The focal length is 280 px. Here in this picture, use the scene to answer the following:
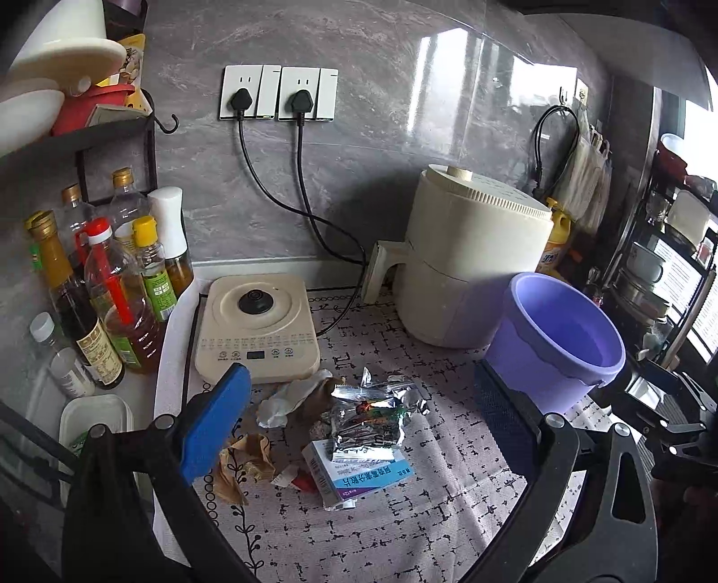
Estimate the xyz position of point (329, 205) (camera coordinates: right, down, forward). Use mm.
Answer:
(-51, -144, 465)

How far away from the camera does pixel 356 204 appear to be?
1.570ft

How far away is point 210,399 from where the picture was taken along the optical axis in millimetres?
79

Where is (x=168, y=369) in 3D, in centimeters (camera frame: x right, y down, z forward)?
(-25.0, 10.7, 28.9)

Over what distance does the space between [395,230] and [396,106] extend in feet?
0.789

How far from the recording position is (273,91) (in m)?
0.317

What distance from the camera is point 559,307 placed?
13.62 inches

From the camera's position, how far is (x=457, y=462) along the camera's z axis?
0.270 meters

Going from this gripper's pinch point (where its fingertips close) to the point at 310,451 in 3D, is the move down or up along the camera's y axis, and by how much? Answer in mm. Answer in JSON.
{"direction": "down", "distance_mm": 112}

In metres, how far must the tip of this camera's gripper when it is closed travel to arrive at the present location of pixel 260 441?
0.176

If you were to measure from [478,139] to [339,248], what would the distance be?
14.15 inches

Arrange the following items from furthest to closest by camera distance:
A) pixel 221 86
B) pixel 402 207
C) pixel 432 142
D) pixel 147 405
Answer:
pixel 402 207, pixel 432 142, pixel 221 86, pixel 147 405

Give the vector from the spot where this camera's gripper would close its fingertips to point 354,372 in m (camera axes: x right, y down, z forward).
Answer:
(-0.005, 0.083, 0.243)

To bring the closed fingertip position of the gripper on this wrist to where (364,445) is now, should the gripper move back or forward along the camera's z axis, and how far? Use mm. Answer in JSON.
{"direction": "forward", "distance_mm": 92}

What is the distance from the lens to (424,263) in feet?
1.248

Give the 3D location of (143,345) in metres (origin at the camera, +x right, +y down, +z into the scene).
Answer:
(-0.283, 0.075, 0.278)

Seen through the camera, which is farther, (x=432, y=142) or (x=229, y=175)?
(x=432, y=142)

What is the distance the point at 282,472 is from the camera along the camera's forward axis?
0.228m

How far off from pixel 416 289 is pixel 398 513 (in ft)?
1.001

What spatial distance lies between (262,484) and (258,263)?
364 millimetres

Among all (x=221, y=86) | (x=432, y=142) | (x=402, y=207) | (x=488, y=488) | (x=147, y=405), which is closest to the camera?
(x=488, y=488)

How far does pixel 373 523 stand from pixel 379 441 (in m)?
0.100

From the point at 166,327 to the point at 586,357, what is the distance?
24.78 inches

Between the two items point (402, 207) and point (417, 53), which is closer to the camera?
point (417, 53)

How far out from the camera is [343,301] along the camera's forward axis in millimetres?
501

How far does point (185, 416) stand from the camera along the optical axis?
68 mm
